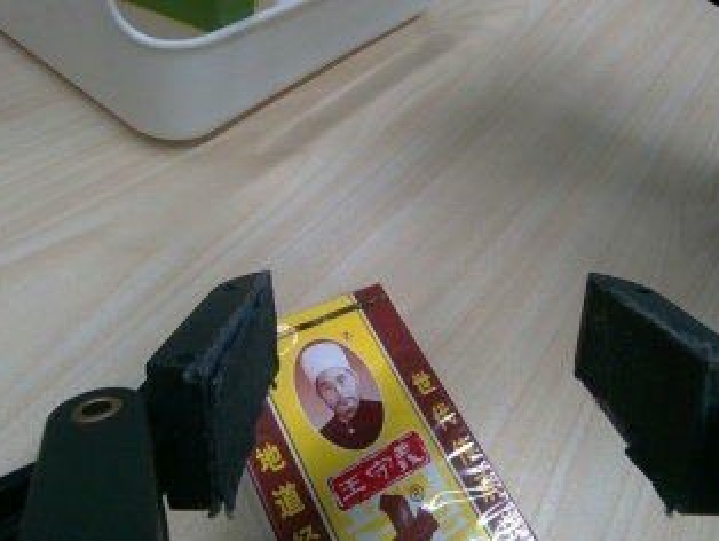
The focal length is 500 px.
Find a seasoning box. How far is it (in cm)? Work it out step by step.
Pixel: (381, 457)
Opposite edges: (268, 518), (453, 408)
Size in the image = √((453 − 268)² + (518 − 408)²) = 215 px
True size ≈ 5.7 cm
Distance = focal length × true size / size in the image = 500 × 5.7 / 215 = 13.3 cm
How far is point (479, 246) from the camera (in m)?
0.216
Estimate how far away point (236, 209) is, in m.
0.193
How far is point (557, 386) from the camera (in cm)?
18.8
